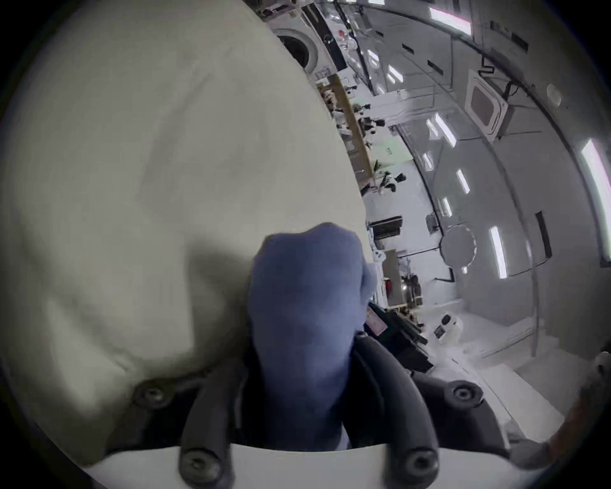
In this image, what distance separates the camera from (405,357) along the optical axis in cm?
15.7

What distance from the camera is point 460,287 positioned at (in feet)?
20.599

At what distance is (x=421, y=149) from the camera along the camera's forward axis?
24.201 ft

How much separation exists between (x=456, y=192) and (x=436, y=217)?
5.833 feet

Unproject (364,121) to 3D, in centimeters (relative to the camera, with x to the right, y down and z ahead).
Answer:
(141.4, -295.2, 354.8)

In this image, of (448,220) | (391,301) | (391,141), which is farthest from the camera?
(448,220)

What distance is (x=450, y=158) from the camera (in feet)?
18.932

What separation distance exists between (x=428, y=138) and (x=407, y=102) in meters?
3.310

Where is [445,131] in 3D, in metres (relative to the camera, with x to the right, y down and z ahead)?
(3.936, -3.191, 3.438)

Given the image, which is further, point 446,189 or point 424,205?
point 424,205

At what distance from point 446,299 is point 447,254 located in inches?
247.17

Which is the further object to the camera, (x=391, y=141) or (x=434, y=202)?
(x=434, y=202)

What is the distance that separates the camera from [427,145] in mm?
6878

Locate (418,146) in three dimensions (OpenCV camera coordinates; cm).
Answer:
(598.6, -519.4, 747.2)

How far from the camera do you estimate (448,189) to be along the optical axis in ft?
21.283

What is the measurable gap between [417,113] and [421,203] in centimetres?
445.7

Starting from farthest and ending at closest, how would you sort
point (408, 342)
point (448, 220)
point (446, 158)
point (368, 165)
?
point (448, 220) → point (446, 158) → point (368, 165) → point (408, 342)

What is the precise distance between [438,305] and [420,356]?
379.13 inches

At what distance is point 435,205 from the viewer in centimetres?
748.3

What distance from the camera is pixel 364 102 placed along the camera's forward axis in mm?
4947

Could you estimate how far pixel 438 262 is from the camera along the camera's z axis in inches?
285.70

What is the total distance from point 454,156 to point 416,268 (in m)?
5.635

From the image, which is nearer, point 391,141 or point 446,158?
point 391,141
